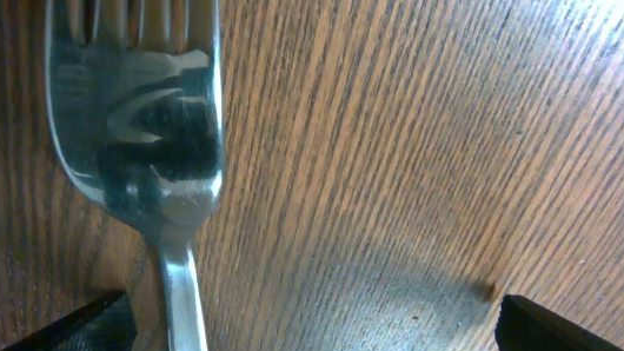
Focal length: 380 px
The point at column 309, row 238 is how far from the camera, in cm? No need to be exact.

Somewhere near 9 centimetres.

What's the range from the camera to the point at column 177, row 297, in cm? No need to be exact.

Depth: 9 centimetres.

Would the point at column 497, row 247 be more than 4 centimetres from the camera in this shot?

yep

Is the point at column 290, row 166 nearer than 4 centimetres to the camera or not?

nope

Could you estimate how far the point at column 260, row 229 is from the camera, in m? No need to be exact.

0.09 metres, roughly.

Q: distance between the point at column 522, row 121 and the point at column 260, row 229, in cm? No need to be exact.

Looks like 6 centimetres.

